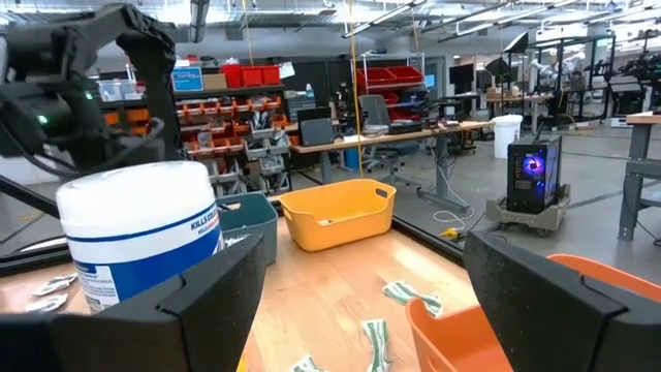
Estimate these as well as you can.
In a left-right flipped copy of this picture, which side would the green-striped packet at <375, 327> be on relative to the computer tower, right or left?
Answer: right
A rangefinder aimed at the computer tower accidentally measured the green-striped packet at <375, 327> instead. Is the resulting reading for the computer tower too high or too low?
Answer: too low
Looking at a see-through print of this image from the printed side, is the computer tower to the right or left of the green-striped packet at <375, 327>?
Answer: right
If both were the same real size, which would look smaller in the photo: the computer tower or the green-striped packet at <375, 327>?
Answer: the computer tower
